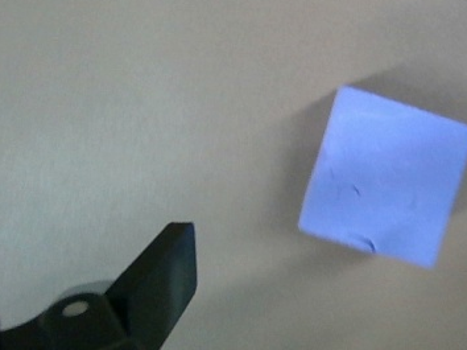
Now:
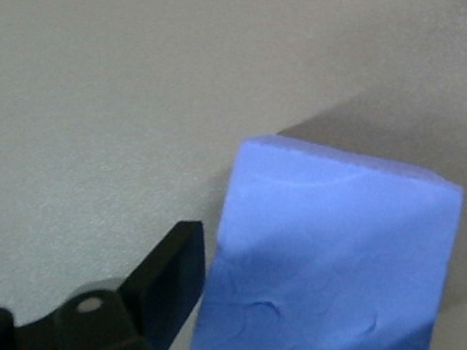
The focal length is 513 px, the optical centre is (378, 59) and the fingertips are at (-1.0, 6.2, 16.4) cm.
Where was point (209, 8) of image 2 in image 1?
out of view
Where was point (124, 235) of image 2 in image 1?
[229, 148]
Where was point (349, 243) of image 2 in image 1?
[404, 154]
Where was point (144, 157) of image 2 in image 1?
[247, 96]
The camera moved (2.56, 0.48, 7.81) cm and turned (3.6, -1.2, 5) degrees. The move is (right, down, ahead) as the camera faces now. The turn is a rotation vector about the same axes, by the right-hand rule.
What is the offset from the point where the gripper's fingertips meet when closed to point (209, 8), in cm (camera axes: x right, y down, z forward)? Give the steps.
In image 1: out of view, so can't triangulate
Depth by eye ≈ 19.0 cm
Right of the camera = (x - centre x) · depth / focal length = (209 - 378) · 19.0 / 513 = -6.3 cm
Down from the camera = (y - centre y) · depth / focal length = (8 - 59) · 19.0 / 513 = -1.9 cm
From the fingertips = (right, down, depth) - fingertips = (-6.3, -1.9, 19.0) - (-1.0, 6.2, 16.4) = (-5.3, -8.1, 2.6) cm
Between the fingers? no
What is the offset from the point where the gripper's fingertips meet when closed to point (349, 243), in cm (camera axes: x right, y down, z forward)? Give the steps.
In image 1: (404, 154)
Lens distortion: small
Corrected for the turn = (404, 154) rotated by (-3.6, 1.2, -5) degrees = (425, 185)
Shift in x = 425 - 349 = 76 px
Pixels from centre = 425 - 378 = 47 px
Depth = (focal length · move right - pixels from centre · move ahead) / shift = (513 · 2.56 - 47 · 7.81) / 76 = (1313.28 - 367.07) / 76 = 946.21 / 76 = 12.5 cm
Right of the camera = (x - centre x) · depth / focal length = (349 - 378) · 12.5 / 513 = -0.7 cm
Down from the camera = (y - centre y) · depth / focal length = (243 - 59) · 12.5 / 513 = 4.5 cm
From the fingertips = (right, down, depth) - fingertips = (-0.7, 4.5, 12.5) - (-1.0, 6.2, 16.4) = (0.3, -1.7, -3.9) cm
Between the fingers? no
